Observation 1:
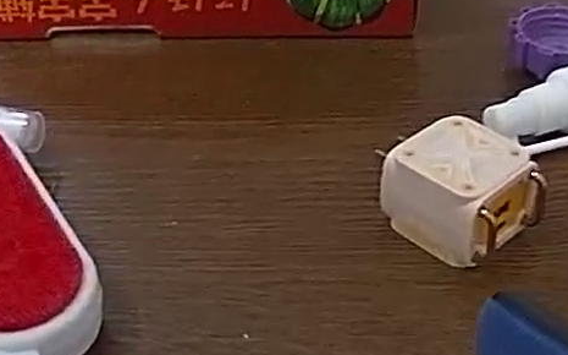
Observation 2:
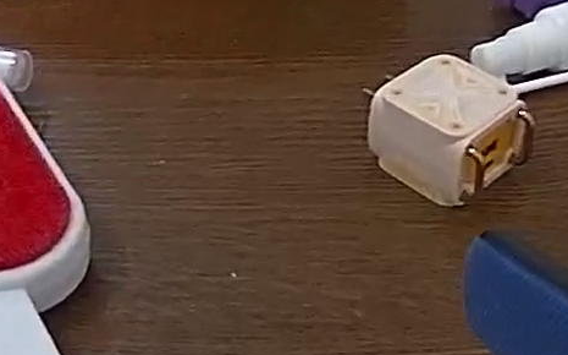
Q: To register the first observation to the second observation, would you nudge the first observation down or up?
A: Up
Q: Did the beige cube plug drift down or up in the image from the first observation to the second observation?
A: Up
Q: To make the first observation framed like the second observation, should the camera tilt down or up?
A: Down
